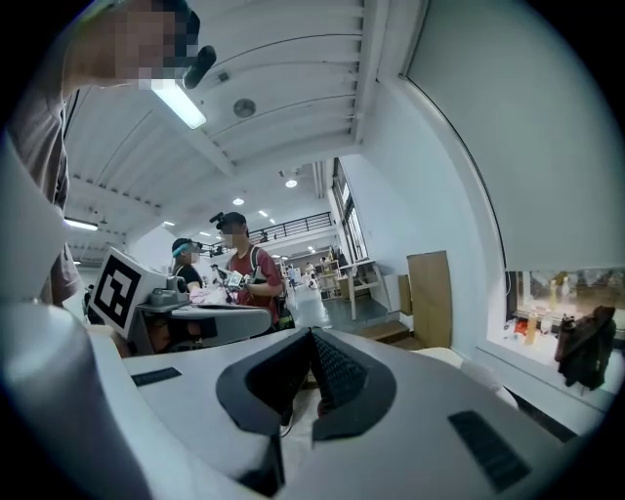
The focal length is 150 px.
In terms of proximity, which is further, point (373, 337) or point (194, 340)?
point (373, 337)

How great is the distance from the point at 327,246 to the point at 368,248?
1.716 metres

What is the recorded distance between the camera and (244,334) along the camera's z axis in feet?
0.430

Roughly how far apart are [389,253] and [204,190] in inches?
119.98

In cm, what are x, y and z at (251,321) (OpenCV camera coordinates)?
(-6.3, 7.1, 14.0)

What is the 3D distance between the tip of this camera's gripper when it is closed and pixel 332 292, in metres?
3.527

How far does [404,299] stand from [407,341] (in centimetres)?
51.7

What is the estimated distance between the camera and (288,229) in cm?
449.8

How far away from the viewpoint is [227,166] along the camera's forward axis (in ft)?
5.855

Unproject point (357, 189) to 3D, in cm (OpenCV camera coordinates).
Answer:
(90.8, -126.8, 269.8)

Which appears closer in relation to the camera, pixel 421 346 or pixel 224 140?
pixel 421 346

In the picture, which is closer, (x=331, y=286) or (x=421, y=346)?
(x=421, y=346)

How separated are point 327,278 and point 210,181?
3102 millimetres

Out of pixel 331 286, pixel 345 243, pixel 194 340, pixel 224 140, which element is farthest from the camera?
pixel 345 243

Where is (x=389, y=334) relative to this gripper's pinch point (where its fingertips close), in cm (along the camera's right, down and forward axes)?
(87.7, 85.3, 131.9)

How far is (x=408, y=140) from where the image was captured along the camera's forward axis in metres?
0.958

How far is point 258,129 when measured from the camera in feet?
4.847

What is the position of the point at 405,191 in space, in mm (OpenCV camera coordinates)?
(951, -631, 1278)

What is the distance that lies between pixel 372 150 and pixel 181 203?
10.470ft

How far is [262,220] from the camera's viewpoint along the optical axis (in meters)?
4.540

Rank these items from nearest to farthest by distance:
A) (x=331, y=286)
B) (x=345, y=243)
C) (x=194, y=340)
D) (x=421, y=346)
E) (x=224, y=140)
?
(x=194, y=340) → (x=421, y=346) → (x=224, y=140) → (x=331, y=286) → (x=345, y=243)

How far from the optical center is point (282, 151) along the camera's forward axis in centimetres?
190.3

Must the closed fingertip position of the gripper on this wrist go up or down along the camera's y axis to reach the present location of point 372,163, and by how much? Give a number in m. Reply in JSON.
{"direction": "up", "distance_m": 1.323}

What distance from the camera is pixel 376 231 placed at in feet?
7.635

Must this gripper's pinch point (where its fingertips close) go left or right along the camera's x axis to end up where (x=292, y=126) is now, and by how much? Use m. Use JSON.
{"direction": "left", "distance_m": 0.249}

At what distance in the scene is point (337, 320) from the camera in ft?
6.689

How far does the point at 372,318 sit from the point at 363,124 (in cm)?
258.1
